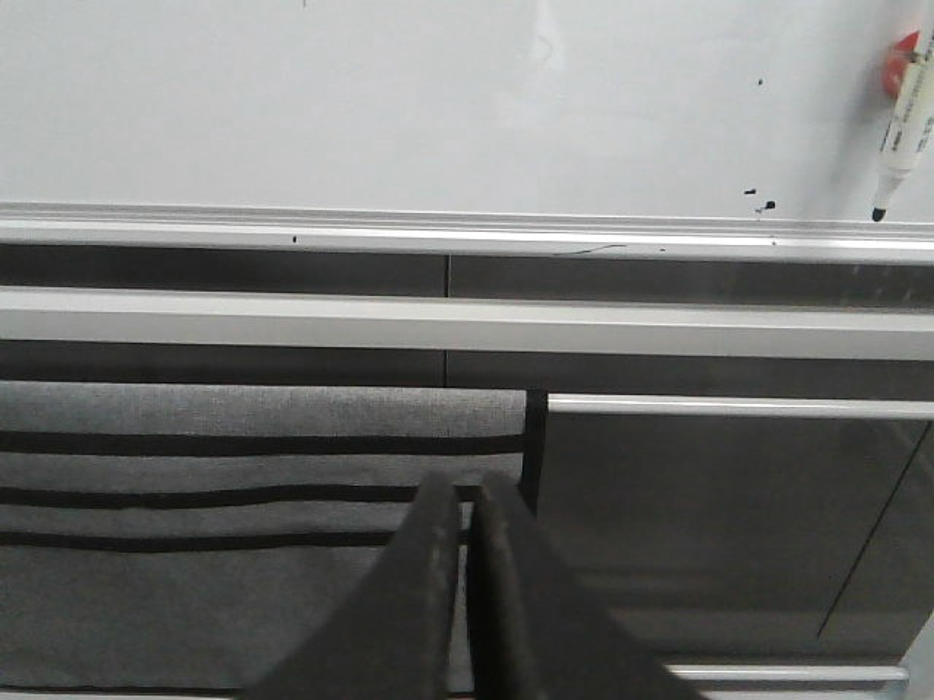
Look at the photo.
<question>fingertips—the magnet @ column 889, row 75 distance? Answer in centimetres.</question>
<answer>26.5 cm.</answer>
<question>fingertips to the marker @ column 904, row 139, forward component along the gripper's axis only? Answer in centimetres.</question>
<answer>18.7 cm.</answer>
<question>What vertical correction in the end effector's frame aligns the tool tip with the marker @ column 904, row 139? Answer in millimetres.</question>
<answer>39 mm up.</answer>
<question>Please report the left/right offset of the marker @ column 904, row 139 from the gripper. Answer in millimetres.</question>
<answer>171 mm right.</answer>
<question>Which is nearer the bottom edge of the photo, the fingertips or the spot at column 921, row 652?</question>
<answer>The spot at column 921, row 652.</answer>
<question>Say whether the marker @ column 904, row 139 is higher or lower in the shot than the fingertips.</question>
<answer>Higher.</answer>
